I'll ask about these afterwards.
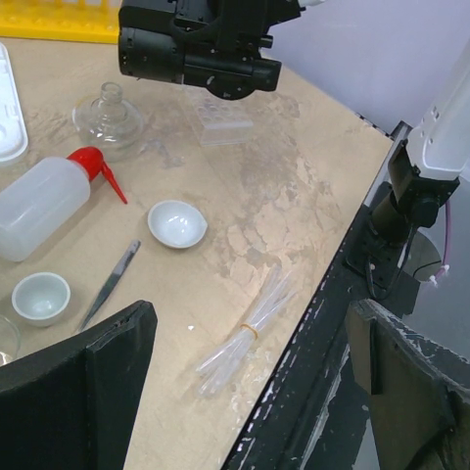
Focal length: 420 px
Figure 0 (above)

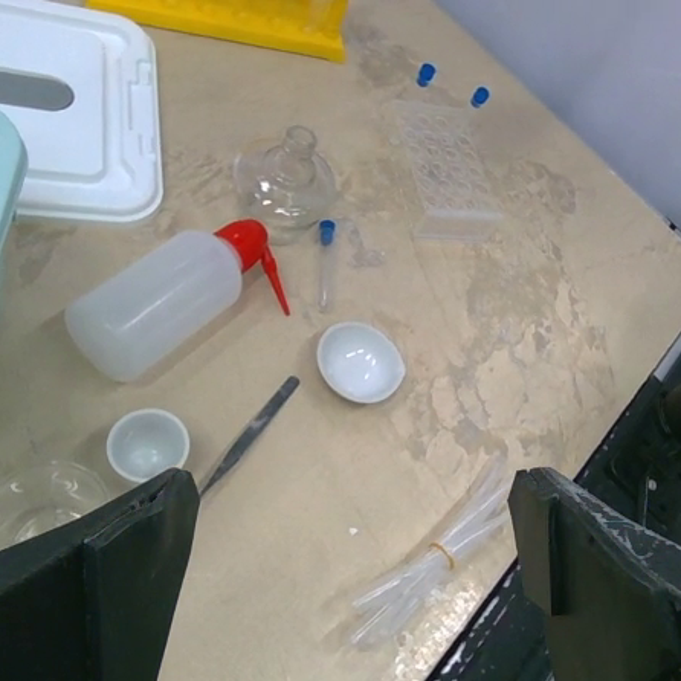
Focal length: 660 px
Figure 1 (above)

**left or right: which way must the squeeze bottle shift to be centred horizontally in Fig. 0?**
right

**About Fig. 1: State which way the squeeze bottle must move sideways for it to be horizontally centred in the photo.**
right

